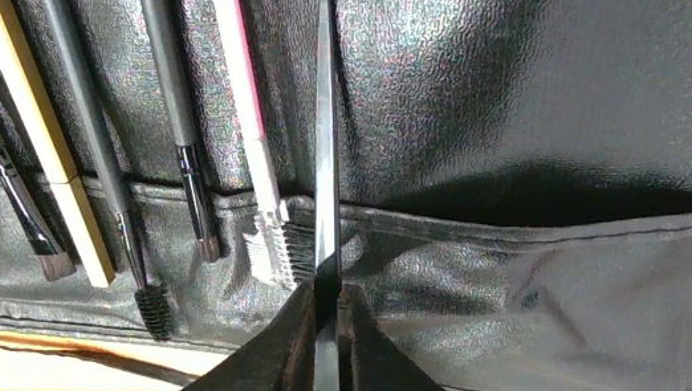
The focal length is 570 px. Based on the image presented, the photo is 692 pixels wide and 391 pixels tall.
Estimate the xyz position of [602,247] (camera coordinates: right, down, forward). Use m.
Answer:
(0.062, 0.013, 0.136)

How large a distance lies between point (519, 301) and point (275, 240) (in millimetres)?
67

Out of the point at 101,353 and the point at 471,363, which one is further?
the point at 101,353

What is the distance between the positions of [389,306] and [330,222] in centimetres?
4.0

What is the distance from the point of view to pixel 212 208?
0.526 feet

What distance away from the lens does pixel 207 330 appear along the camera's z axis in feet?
0.63

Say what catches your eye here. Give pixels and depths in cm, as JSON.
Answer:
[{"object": "black roll", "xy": [621, 65], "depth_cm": 11.5}, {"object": "pink brush", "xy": [237, 80], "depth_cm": 13.2}, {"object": "thin black brush", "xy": [325, 105], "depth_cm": 13.1}]

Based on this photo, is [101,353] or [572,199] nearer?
[572,199]

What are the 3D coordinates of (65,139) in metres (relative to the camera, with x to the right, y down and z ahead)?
(-0.081, -0.016, 0.166)

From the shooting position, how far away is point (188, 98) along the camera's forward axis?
141 mm

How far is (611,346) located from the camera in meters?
0.15

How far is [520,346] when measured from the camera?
16.1 cm

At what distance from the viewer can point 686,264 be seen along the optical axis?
0.14 meters

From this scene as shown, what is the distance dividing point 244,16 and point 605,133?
83mm

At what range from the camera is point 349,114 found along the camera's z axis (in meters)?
0.13

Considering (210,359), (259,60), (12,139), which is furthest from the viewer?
(210,359)

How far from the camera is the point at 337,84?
0.13 m
